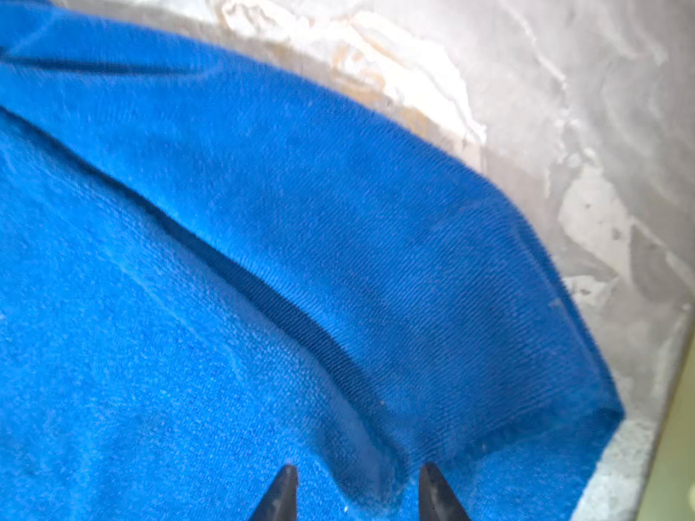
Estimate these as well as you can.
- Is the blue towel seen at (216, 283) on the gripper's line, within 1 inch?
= No
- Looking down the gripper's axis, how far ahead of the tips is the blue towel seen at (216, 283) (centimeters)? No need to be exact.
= 4
